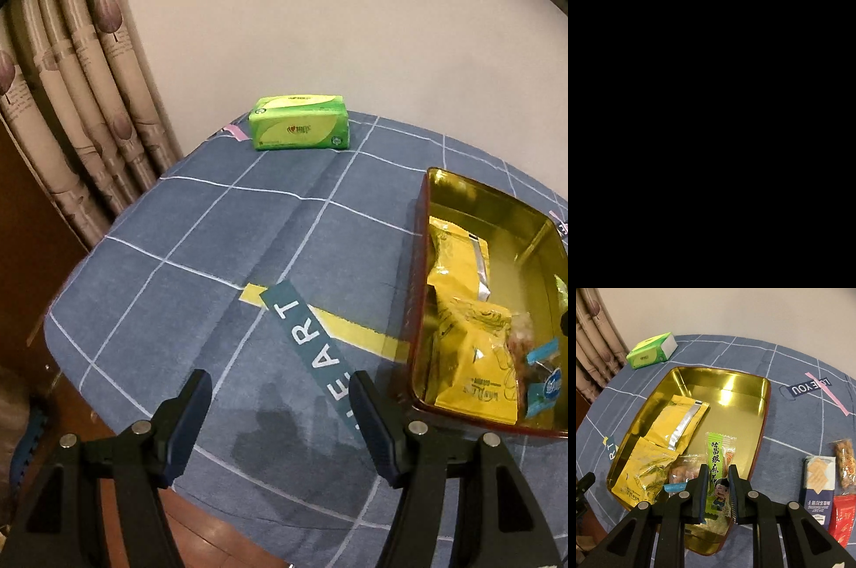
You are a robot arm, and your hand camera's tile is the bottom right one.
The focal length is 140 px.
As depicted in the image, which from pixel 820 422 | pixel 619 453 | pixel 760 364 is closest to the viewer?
pixel 619 453

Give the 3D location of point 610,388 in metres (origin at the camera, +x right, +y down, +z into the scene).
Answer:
(-0.354, -0.138, 0.341)

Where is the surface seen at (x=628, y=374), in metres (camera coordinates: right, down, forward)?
(-0.287, -0.180, 0.353)

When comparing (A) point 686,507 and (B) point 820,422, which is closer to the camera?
(A) point 686,507

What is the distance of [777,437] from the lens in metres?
0.19

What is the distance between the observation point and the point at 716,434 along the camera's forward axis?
0.443 feet

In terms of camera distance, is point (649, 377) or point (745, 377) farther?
point (649, 377)

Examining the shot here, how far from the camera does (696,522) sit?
0.205 feet

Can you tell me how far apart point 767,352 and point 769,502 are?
1.124 feet

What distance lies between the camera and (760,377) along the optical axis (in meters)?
0.18

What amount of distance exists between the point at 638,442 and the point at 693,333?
427mm

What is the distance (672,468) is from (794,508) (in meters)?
0.14

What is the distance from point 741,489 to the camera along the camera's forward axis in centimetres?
8.3

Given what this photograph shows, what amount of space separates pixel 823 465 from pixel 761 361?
24.9cm

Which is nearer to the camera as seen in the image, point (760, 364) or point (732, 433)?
point (732, 433)

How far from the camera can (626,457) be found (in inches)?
6.66

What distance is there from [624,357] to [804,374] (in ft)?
3.10

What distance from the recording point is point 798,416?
0.20m

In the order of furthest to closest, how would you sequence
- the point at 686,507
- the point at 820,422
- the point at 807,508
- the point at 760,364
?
the point at 760,364 → the point at 820,422 → the point at 807,508 → the point at 686,507

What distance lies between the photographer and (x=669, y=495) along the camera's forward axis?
0.476 ft

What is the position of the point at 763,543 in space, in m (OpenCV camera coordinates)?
(0.020, 0.049, 0.039)

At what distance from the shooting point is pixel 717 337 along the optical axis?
0.36m

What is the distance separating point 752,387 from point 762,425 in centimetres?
8.8
